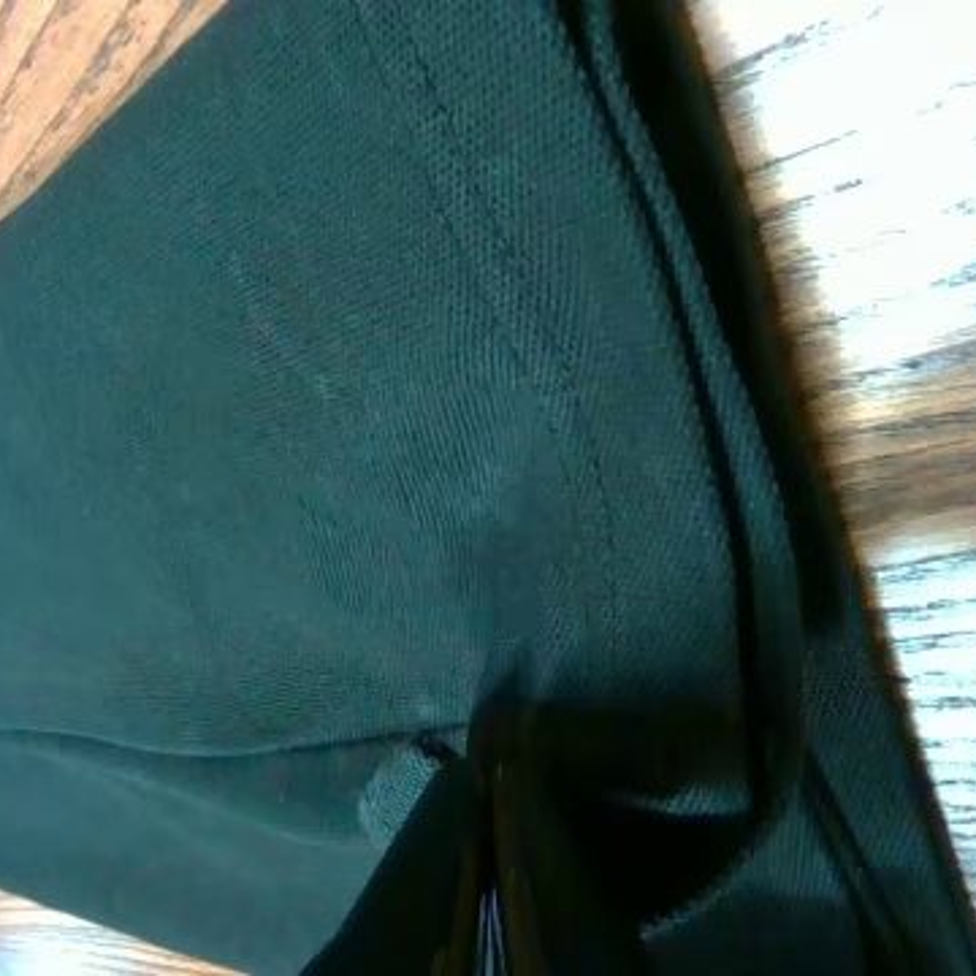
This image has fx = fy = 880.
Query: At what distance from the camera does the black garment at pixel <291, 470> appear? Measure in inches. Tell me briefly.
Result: Approximately 5 inches.
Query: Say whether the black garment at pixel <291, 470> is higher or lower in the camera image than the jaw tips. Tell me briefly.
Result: The black garment at pixel <291, 470> is higher in the camera image.
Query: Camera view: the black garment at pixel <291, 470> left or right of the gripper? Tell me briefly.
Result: Left, that's it.
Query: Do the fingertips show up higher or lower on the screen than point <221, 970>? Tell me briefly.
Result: In the 2D image, the fingertips appear higher than point <221, 970>.
